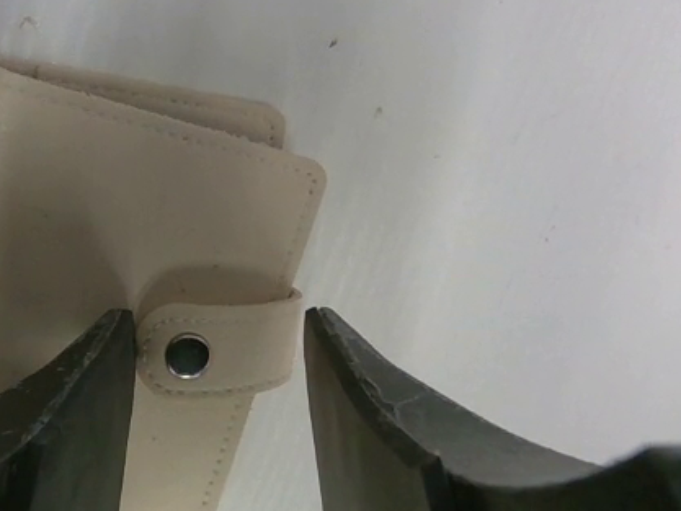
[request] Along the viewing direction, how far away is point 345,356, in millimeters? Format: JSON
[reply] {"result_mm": 113}
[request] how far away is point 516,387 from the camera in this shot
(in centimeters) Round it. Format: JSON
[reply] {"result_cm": 22}
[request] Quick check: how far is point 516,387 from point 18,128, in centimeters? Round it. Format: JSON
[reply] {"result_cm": 16}
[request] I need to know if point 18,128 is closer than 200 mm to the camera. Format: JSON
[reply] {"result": true}
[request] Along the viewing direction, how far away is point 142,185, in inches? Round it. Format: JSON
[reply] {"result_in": 6}
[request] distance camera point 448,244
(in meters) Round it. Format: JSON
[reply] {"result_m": 0.20}
